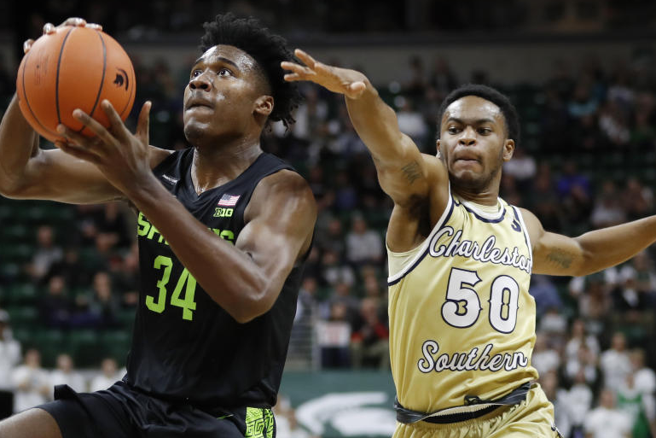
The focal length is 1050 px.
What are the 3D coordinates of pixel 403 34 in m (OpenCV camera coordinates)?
(1.65, -4.05, 22.94)

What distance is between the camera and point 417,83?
20941mm

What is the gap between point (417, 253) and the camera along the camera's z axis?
509 centimetres

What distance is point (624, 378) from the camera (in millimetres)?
13499

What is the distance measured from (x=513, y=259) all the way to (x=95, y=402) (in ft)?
7.29

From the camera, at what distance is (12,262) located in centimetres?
1635

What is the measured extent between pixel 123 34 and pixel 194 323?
19.0 m

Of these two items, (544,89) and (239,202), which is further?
(544,89)

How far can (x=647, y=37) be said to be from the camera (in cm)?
2245

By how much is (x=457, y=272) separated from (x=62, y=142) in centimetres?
220

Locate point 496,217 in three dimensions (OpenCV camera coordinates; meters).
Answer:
(0.86, -0.01, 5.32)

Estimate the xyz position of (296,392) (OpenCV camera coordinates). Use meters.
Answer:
(-0.40, 2.18, 13.19)

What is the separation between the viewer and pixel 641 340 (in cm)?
1449

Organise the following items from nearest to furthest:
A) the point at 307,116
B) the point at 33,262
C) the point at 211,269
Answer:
the point at 211,269
the point at 33,262
the point at 307,116

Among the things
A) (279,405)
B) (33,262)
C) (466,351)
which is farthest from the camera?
(33,262)

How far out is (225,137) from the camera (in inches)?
171

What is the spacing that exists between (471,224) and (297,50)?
1687 mm

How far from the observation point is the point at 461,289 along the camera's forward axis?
16.5ft

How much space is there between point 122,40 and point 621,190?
10678 millimetres

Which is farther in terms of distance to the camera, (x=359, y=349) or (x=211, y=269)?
(x=359, y=349)

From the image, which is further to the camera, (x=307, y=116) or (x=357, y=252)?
(x=307, y=116)

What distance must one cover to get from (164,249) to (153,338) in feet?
1.14

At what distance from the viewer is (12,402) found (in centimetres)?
1320
